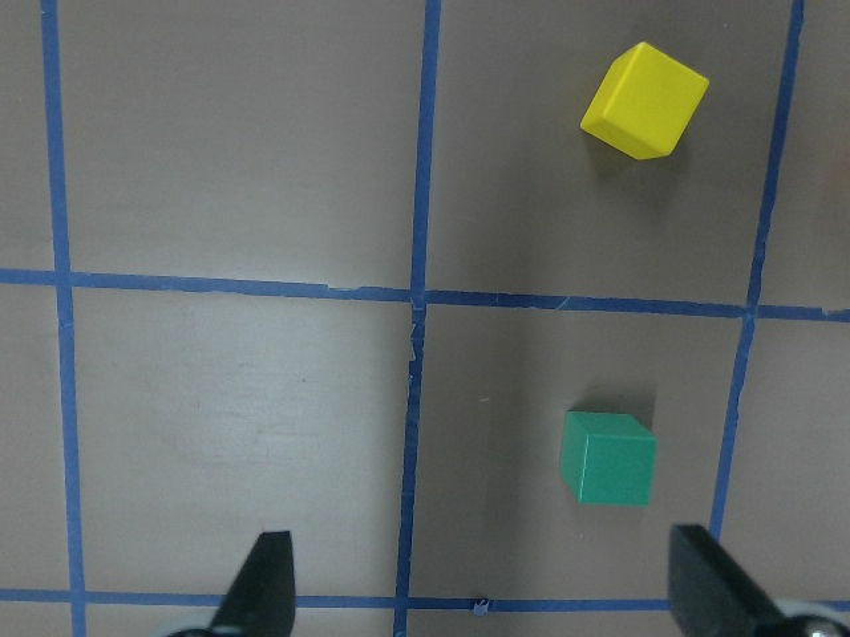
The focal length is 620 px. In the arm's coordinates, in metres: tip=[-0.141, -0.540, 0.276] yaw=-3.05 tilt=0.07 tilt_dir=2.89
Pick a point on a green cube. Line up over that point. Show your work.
Green cube: pixel (608, 450)
Where the gripper would land: (423, 348)
Error right in the image: about 0.119 m
Error up in the image: about -0.063 m
Image right, in the arm's axes = (cos(yaw), sin(yaw)) = (cos(-3.05), sin(-3.05)) = (-0.996, -0.091)
Image up, in the arm's axes = (-sin(yaw), cos(yaw)) = (0.091, -0.996)
Move = error right * image right + error up * image up = 0.119 * (-0.996, -0.091) + (-0.063) * (0.091, -0.996) = (-0.124, 0.052) m
Target = tip + move = (-0.141, -0.540) + (-0.124, 0.052) = (-0.265, -0.488) m
Length of the move = sqrt((-0.124)^2 + 0.052^2) = 0.134 m
Already lined up (within 0.02 m)? 0.134 >= 0.02, so no
